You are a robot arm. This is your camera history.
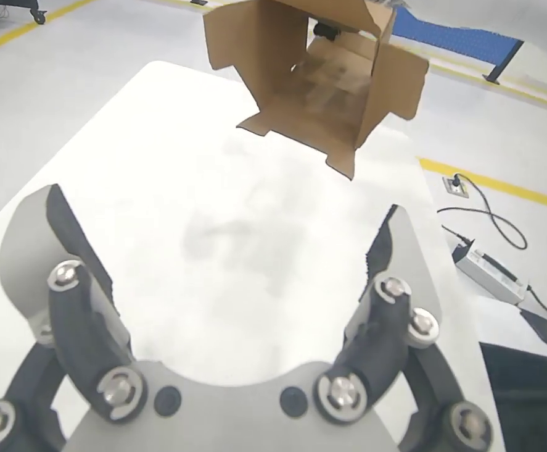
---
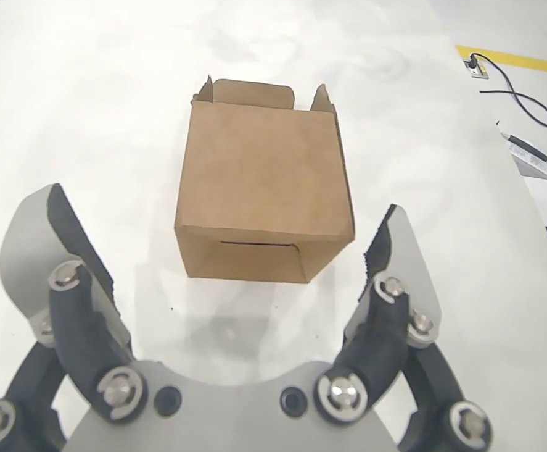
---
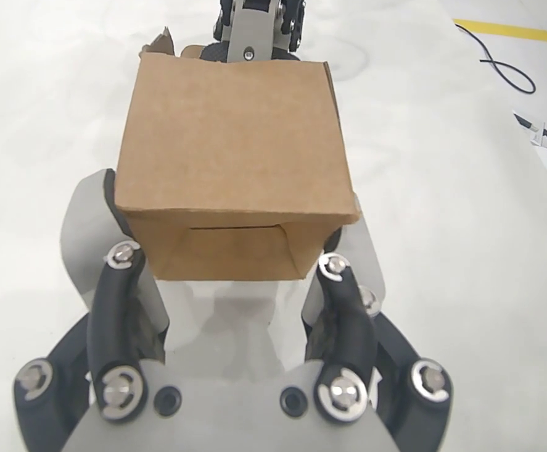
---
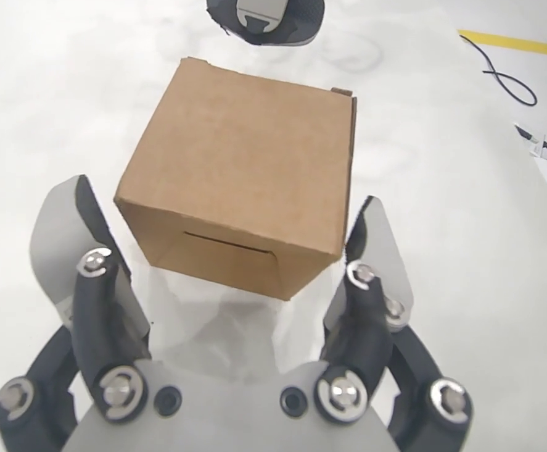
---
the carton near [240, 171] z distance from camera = 4 inches
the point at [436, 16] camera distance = 14 inches
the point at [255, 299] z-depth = 7 inches
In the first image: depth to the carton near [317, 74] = 11 inches
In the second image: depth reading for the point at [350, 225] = 5 inches
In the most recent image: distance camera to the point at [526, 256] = 8 inches
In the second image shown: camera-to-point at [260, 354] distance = 7 inches
